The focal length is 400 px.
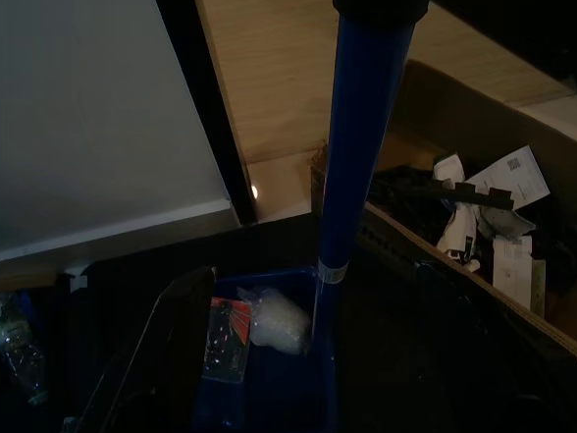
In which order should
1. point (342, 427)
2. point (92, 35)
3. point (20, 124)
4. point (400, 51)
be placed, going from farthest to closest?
1. point (342, 427)
2. point (20, 124)
3. point (92, 35)
4. point (400, 51)

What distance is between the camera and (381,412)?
0.57m

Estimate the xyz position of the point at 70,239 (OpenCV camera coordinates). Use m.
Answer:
(-0.352, 0.036, 0.640)

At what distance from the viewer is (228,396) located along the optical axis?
1.960 feet

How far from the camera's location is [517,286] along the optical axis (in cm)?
57.9

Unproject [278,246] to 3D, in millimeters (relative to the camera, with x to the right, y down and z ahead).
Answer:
(-19, 53, 704)

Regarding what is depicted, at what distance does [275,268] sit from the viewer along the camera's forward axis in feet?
2.25

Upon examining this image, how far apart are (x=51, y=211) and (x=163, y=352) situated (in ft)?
1.96

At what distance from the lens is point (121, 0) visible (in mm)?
336

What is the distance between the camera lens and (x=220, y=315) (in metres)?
0.62

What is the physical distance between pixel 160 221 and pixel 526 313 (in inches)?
20.71

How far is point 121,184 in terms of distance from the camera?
0.56m

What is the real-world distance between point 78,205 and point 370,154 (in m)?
0.56

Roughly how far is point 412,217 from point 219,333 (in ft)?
1.17

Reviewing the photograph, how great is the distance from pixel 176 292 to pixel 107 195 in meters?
0.54

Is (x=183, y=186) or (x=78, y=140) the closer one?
(x=78, y=140)

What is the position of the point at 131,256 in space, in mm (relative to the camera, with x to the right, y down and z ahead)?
(-277, 71, 702)

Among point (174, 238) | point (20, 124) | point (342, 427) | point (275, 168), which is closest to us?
point (20, 124)

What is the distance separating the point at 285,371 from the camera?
60.9cm

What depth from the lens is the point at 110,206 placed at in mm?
596

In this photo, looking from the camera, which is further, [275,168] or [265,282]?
[275,168]

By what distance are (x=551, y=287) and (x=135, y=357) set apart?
68.7 centimetres

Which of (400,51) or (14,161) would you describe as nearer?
(400,51)
